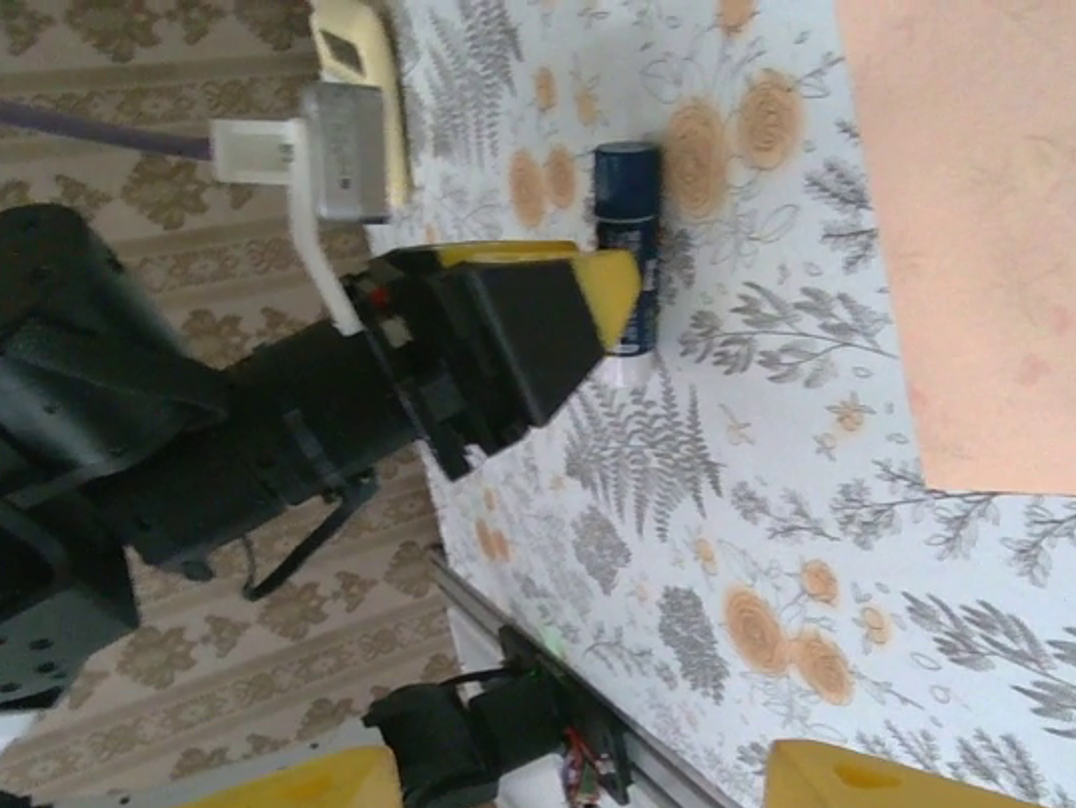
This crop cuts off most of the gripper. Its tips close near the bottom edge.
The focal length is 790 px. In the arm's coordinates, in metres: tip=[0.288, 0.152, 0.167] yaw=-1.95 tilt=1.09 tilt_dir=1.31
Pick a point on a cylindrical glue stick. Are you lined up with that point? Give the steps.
Cylindrical glue stick: at (628, 169)
Going straight down, the gripper lands: right of the picture
Offset right in the picture ≈ -0.216 m
Offset up in the picture ≈ 0.025 m
Picture right, in the arm's axes = (cos(yaw), sin(yaw)) = (cos(-1.95), sin(-1.95)) = (-0.370, -0.929)
Picture up, in the arm's axes = (-sin(yaw), cos(yaw)) = (0.929, -0.370)
Move = offset right · picture right + offset up · picture up = -0.216 · (-0.370, -0.929) + 0.025 · (0.929, -0.370) = (0.103, 0.191) m
Goal = tip + move = (0.288, 0.152) + (0.103, 0.191) = (0.391, 0.343) m
Length of the move = √(0.103² + 0.191²) = 0.217 m
Lined up (within 0.02 m)? 0.217 ≥ 0.02, so no
